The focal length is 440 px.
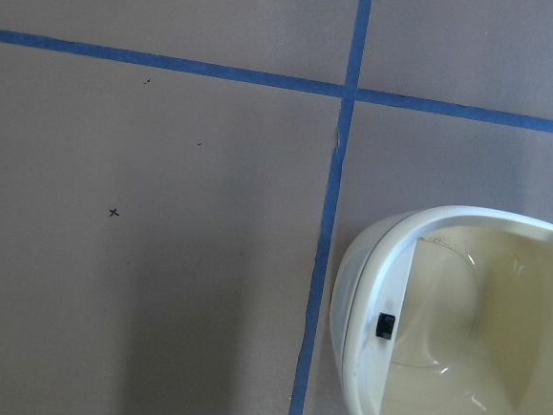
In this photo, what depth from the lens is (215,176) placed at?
352 millimetres

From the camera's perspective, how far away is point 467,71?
348 millimetres

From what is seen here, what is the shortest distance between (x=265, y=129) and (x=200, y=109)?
0.180ft

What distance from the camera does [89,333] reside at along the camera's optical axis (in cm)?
35.2

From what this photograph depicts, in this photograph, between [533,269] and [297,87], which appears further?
[297,87]

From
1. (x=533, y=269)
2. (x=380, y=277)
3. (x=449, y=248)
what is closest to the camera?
(x=380, y=277)

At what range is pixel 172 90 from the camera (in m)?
0.354

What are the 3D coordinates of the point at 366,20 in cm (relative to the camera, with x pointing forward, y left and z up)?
(35.1, -7.2, 15.1)

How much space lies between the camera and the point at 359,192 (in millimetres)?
348

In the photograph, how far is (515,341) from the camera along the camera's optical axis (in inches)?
11.82

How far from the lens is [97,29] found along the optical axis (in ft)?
1.169

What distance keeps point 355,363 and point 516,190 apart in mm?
223

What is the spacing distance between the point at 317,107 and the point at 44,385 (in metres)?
0.307

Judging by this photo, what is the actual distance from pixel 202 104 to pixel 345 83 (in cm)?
11.6

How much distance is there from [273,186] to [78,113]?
0.545ft

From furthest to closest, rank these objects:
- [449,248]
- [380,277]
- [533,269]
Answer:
1. [449,248]
2. [533,269]
3. [380,277]

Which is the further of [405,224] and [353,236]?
[353,236]

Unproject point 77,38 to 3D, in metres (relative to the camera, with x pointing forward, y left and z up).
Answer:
(0.357, 0.159, 0.136)

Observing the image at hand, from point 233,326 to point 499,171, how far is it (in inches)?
9.59

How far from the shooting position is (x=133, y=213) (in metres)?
0.353

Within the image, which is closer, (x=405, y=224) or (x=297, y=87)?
(x=405, y=224)

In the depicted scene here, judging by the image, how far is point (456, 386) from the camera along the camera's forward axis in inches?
13.04

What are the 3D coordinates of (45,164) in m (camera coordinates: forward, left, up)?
(0.355, 0.183, 0.034)
